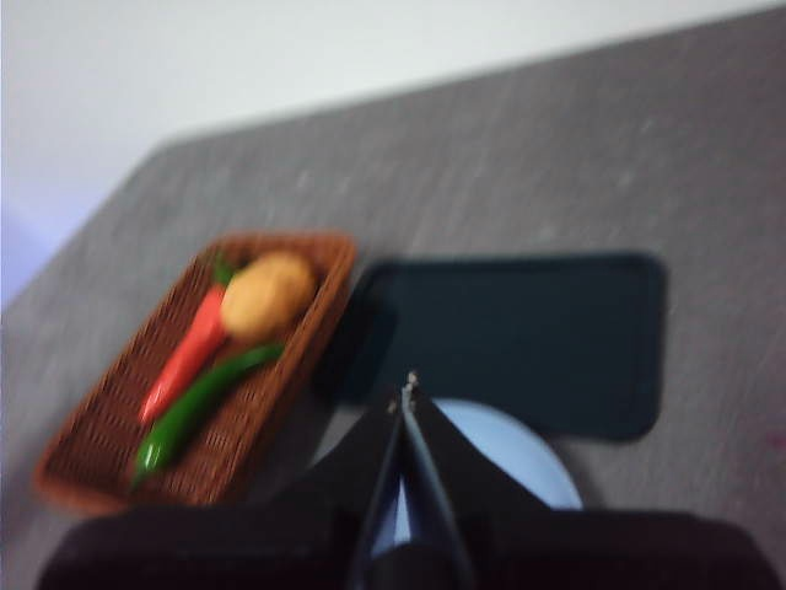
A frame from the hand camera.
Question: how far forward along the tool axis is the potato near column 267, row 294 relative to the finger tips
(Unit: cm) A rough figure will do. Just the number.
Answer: 34

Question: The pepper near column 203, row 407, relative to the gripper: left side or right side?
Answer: left

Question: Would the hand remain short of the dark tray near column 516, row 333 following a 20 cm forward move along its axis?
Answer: Yes

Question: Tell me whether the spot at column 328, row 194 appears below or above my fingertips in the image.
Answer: Above

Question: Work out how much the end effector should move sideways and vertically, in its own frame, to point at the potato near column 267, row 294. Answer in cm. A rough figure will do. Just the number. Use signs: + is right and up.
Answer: (-12, -10)

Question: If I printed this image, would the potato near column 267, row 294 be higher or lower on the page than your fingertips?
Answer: Higher

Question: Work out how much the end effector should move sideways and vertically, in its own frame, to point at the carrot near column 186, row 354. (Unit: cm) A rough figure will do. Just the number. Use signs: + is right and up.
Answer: (-20, -16)

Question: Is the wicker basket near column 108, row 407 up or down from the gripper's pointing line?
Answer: down

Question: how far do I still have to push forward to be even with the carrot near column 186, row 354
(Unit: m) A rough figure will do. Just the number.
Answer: 0.34

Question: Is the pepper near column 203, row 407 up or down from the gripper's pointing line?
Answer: down

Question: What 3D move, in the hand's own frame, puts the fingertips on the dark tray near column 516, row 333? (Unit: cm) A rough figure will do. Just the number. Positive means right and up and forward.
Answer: (9, -11, 28)

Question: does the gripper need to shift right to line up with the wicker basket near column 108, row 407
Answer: No

